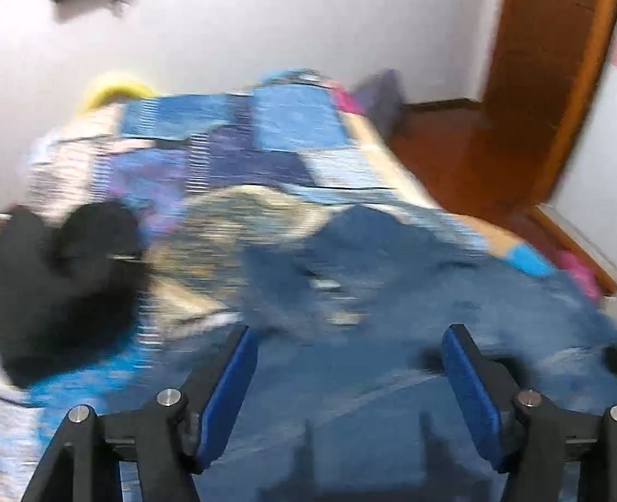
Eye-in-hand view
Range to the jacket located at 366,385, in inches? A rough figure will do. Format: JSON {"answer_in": 9}
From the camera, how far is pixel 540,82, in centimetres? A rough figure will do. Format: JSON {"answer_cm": 136}
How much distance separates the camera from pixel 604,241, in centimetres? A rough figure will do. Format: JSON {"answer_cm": 89}
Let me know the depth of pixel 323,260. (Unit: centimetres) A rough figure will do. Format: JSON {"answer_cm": 31}
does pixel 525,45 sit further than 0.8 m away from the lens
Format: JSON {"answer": true}
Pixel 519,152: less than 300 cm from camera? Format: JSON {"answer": true}
